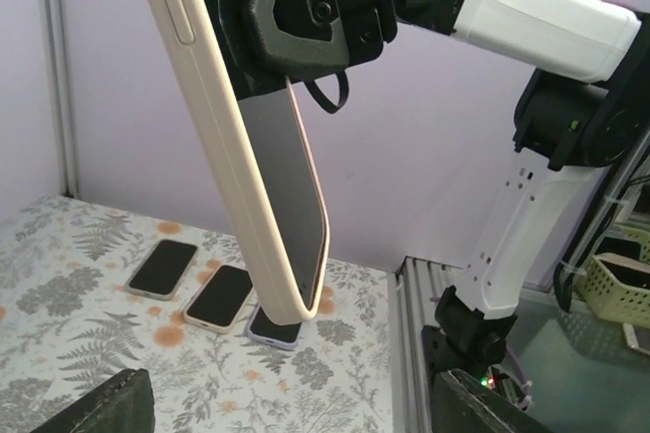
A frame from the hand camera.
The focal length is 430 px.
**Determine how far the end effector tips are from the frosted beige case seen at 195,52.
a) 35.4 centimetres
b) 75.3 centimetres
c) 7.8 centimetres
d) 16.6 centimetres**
c

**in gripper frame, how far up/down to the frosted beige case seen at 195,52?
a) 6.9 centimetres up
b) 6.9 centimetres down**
a

